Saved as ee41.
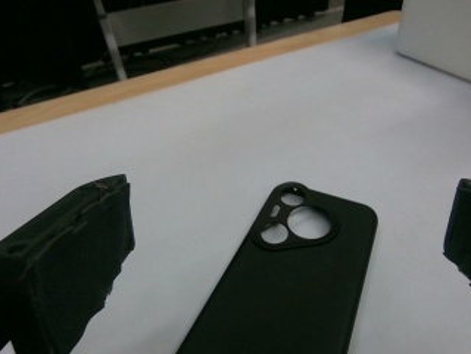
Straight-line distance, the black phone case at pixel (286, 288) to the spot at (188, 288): 0.059m.
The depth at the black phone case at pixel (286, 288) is 0.178m.
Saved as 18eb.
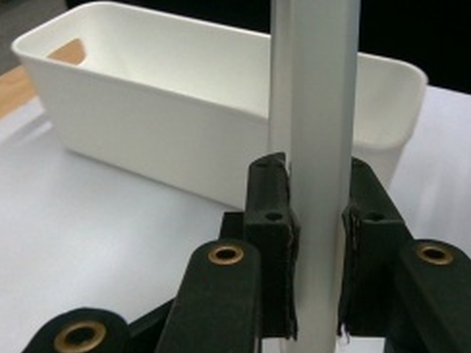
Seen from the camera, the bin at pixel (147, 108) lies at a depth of 0.275m.
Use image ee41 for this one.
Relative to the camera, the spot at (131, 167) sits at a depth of 0.285m.
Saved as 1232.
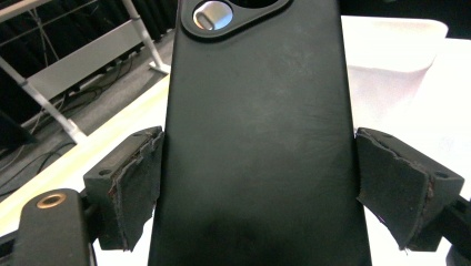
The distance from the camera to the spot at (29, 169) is 1.409m.
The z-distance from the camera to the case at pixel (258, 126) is 0.087m.
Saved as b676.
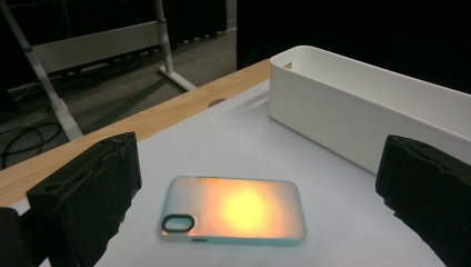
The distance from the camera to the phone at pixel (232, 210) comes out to 0.250m.
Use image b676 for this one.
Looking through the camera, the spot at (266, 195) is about 0.265m away.
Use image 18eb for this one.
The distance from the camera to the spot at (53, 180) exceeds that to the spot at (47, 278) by 0.066m.
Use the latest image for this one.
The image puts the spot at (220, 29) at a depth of 2.547m.
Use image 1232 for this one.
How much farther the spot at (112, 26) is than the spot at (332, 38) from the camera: 1.646m.
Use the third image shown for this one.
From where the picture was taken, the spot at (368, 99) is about 0.245m away.
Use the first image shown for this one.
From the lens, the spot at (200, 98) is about 0.367m away.
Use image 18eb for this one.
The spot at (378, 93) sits 0.292m from the camera.
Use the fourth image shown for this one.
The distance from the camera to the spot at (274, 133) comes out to 0.359m.
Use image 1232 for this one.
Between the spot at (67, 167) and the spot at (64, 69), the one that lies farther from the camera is the spot at (64, 69).
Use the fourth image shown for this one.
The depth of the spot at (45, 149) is 1.230m.
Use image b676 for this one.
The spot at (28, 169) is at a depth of 0.325m.
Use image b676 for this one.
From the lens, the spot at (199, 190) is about 0.268m away.
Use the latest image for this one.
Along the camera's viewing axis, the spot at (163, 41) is 1.652m out.
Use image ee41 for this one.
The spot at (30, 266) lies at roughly 0.056m from the camera.
